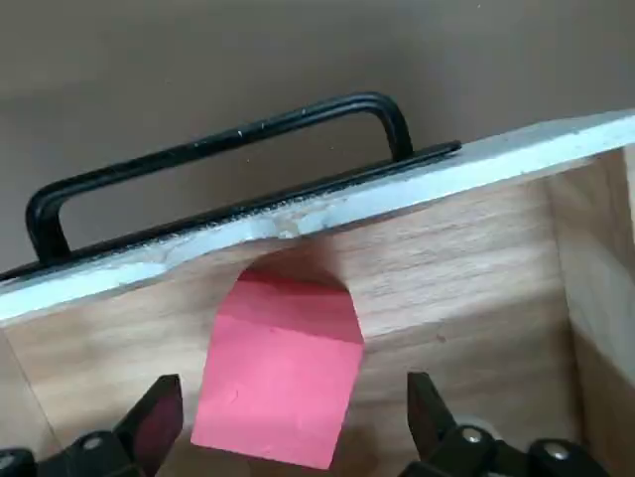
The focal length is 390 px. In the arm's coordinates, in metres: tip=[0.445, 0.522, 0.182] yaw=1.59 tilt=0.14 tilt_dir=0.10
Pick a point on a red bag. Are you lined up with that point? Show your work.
Red bag: at (280, 382)
Going straight down, the gripper lands at: (297, 374)
Error right in the image ≈ -0.007 m
Error up in the image ≈ 0.002 m
Image right, in the arm's axes = (cos(yaw), sin(yaw)) = (cos(1.59), sin(1.59)) = (-0.019, 1.000)
Image up, in the arm's axes = (-sin(yaw), cos(yaw)) = (-1.000, -0.019)
Move = error right × image right + error up × image up = -0.007 × (-0.019, 1.000) + 0.002 × (-1.000, -0.019) = (-0.002, -0.007) m
New position = tip + move = (0.445, 0.522) + (-0.002, -0.007) = (0.443, 0.515) m
Distance to move = √((-0.002)² + (-0.007)²) = 0.007 m
Lined up (within 0.02 m)? 0.007 < 0.02, so yes
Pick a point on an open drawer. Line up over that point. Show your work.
Open drawer: at (466, 258)
Going straight down, the gripper lands at: (297, 374)
Error right in the image ≈ 0.090 m
Error up in the image ≈ 0.029 m
Image right, in the arm's axes = (cos(yaw), sin(yaw)) = (cos(1.59), sin(1.59)) = (-0.019, 1.000)
Image up, in the arm's axes = (-sin(yaw), cos(yaw)) = (-1.000, -0.019)
Move = error right × image right + error up × image up = 0.090 × (-0.019, 1.000) + 0.029 × (-1.000, -0.019) = (-0.031, 0.089) m
New position = tip + move = (0.445, 0.522) + (-0.031, 0.089) = (0.414, 0.611) m
Distance to move = √((-0.031)² + 0.089²) = 0.094 m
Already lined up (within 0.02 m)? 0.094 ≥ 0.02, so no
